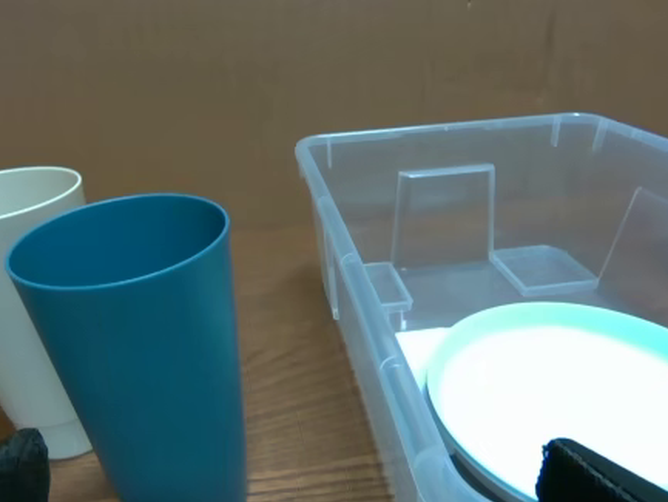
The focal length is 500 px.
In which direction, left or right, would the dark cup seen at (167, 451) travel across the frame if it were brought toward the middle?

Right.

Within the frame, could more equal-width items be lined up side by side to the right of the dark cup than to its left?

Yes.

